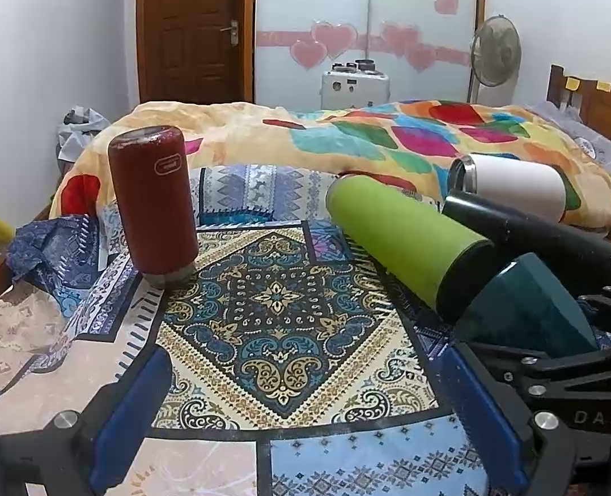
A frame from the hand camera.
How far does the camera sit from the red bottle @ x=153, y=209?
Around 0.231 m
The spot at pixel x=39, y=108 from the spot at pixel x=105, y=16, distance?
Around 1.066 m
Need the closer of the spot at pixel x=542, y=146 and the teal cup @ x=522, y=308 to the camera.
The teal cup @ x=522, y=308
I'm wondering how far the spot at pixel x=535, y=291 is from the red bottle @ x=153, y=209.
Around 0.245 m
Which is nearer in depth, the spot at pixel x=105, y=16 or the spot at pixel x=39, y=108?
The spot at pixel x=39, y=108
Say how far the teal cup @ x=522, y=308 is from the spot at pixel x=259, y=46.
Around 2.125 m
